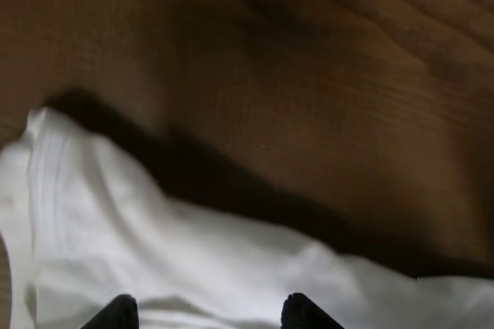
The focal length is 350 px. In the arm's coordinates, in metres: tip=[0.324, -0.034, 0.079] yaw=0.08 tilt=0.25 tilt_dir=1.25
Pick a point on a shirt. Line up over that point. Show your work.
Shirt: pixel (186, 252)
Spot straight below the gripper: (194, 221)
Gap right in the picture ≈ -0.004 m
Gap up in the picture ≈ -0.016 m
Picture right, in the arm's axes = (cos(yaw), sin(yaw)) = (cos(0.08), sin(0.08)) = (0.997, 0.080)
Picture up, in the arm's axes = (-sin(yaw), cos(yaw)) = (-0.080, 0.997)
Move = gap right × picture right + gap up × picture up = -0.004 × (0.997, 0.080) + (-0.016) × (-0.080, 0.997) = (-0.003, -0.016) m
New position = tip + move = (0.324, -0.034) + (-0.003, -0.016) = (0.321, -0.050) m
Length of the move = √((-0.003)² + (-0.016)²) = 0.016 m
Already lined up (within 0.02 m)? 0.016 < 0.02, so yes
